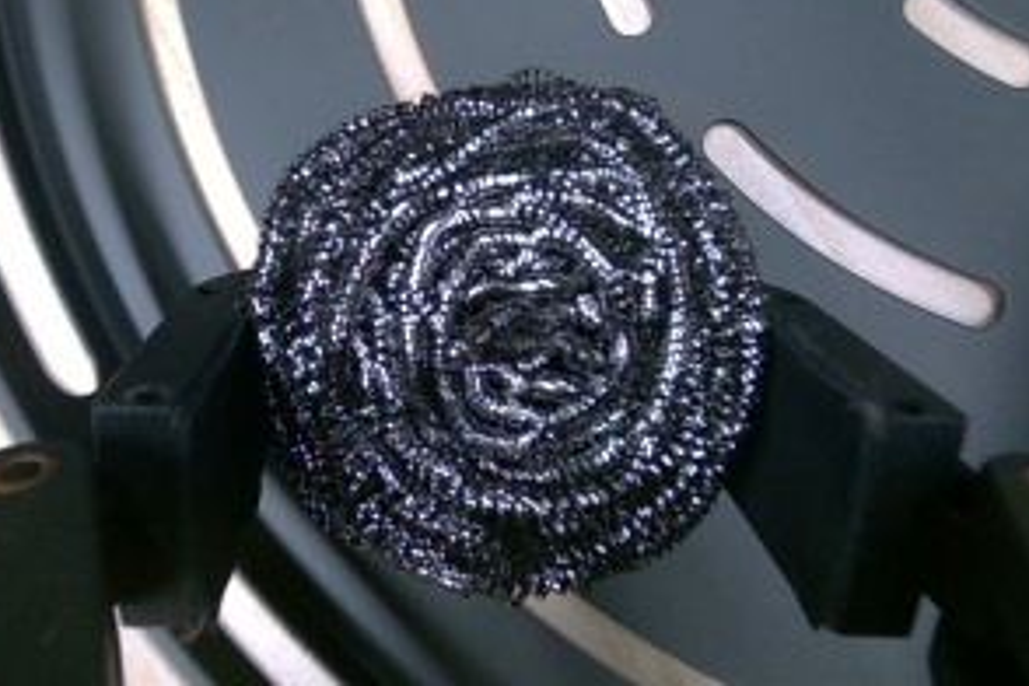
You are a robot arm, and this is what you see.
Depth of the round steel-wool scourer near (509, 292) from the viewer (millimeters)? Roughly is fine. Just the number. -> 67
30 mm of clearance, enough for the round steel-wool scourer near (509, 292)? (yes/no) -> No.
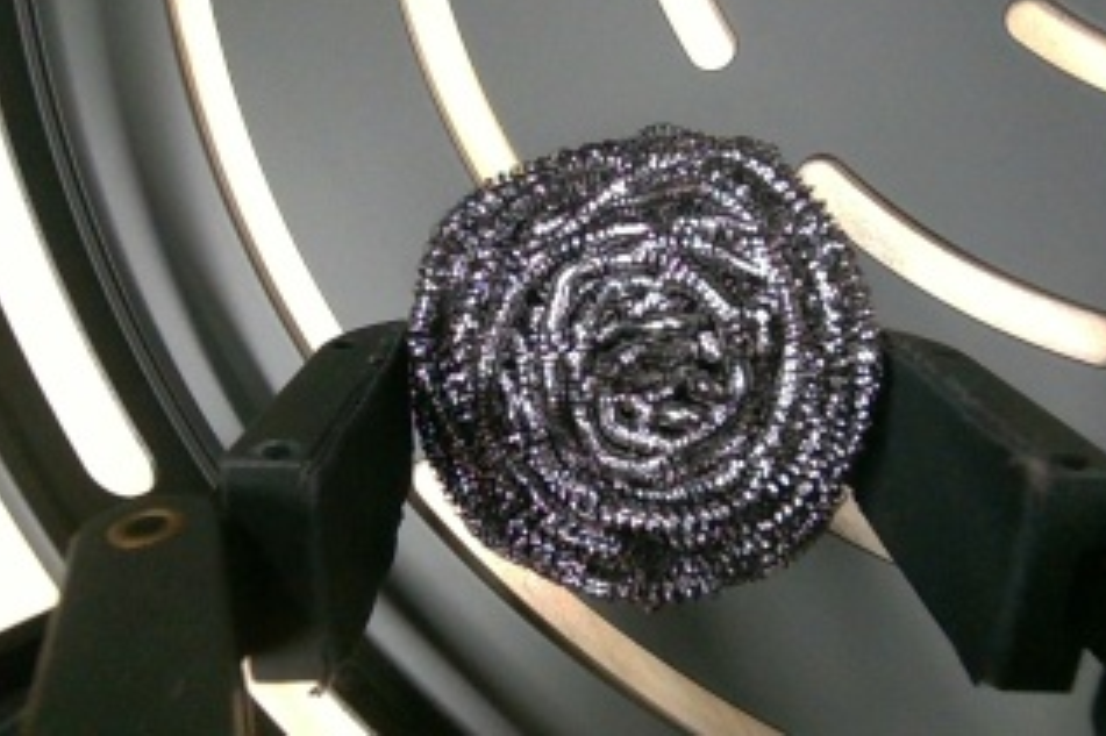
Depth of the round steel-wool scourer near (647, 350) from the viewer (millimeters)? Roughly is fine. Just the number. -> 72
